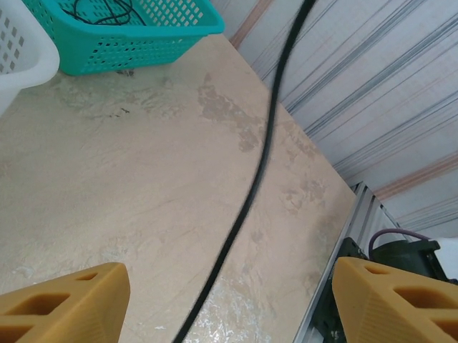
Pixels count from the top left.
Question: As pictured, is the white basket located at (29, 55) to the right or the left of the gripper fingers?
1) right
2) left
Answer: 2) left

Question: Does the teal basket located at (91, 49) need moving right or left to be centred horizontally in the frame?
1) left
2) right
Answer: 2) right

